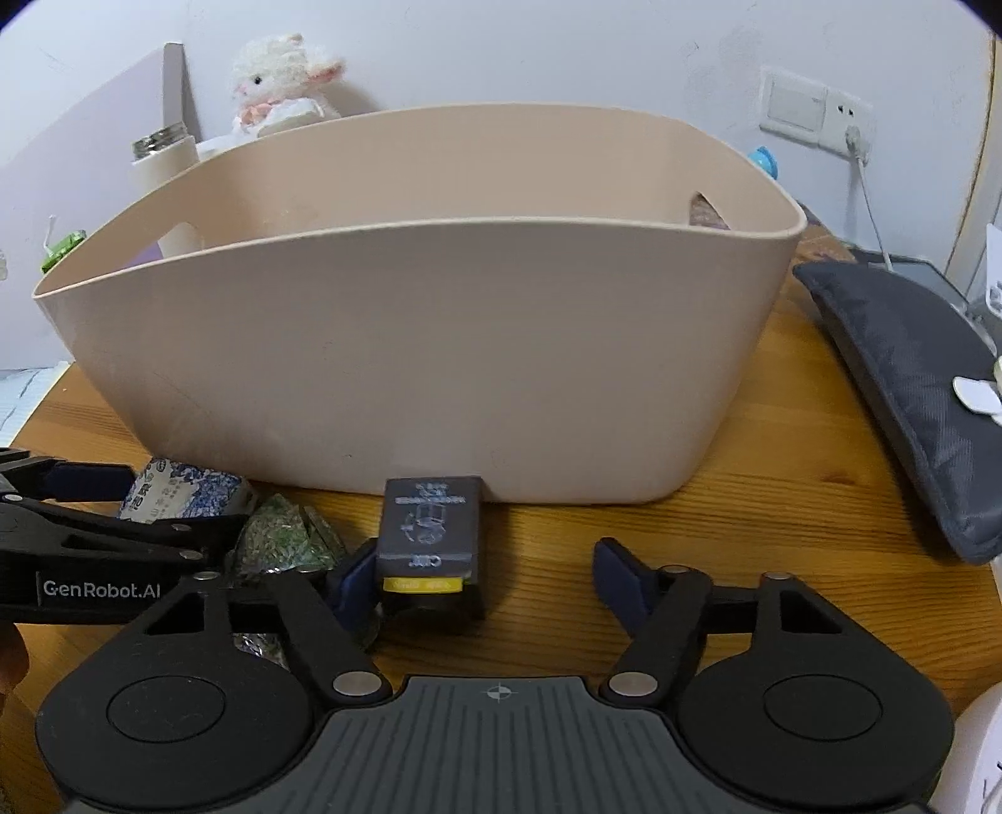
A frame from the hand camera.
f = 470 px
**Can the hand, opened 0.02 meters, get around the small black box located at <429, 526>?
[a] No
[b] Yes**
a

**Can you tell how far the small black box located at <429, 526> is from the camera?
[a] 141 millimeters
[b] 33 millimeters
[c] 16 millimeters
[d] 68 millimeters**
a

